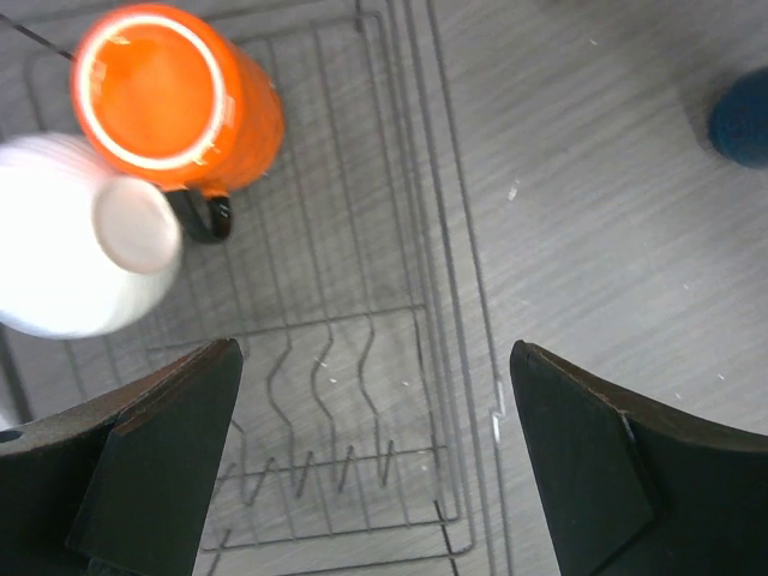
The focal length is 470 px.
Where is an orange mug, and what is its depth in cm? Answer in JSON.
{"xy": [177, 108], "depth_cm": 22.5}
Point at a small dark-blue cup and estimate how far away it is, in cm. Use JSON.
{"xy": [739, 114], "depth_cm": 28.9}
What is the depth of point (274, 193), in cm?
33.7
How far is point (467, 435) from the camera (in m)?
0.368
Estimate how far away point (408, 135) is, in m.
0.328
